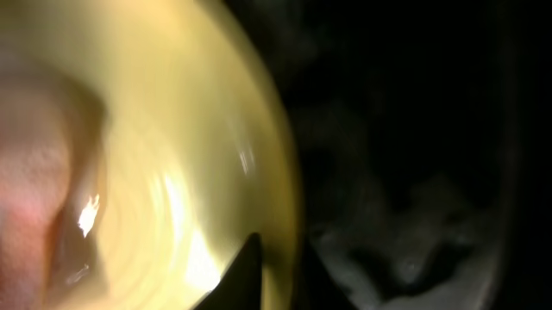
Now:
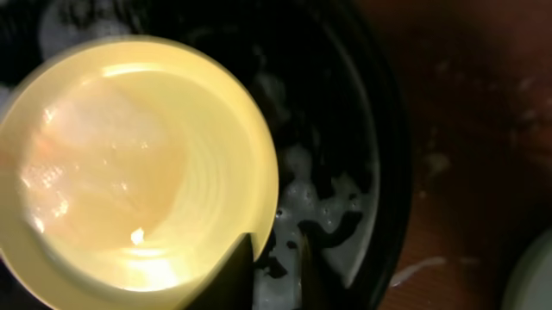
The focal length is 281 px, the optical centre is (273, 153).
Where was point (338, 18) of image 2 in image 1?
out of view
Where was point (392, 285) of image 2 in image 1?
out of view
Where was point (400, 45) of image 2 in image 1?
out of view
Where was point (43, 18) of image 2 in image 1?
out of view
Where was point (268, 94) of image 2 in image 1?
[264, 13]
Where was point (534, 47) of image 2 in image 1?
out of view
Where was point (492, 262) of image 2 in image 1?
out of view
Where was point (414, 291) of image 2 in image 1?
out of view
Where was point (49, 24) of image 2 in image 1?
out of view
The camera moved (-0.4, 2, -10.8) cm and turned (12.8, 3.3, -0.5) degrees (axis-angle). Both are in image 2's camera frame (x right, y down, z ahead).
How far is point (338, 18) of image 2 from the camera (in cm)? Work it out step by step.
In image 1: out of view, so can't triangulate
Estimated depth ≈ 19.6 cm
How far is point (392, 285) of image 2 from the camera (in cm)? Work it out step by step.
In image 1: out of view, so can't triangulate
Estimated depth ≈ 20.2 cm
